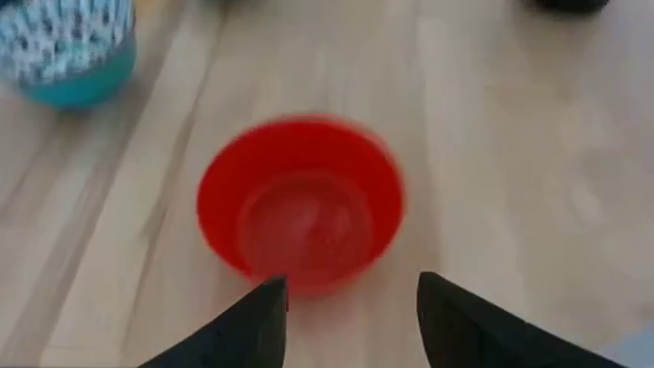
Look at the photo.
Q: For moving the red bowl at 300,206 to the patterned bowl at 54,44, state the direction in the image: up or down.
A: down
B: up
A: B
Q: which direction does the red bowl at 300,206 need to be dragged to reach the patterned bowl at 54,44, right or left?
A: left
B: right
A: A
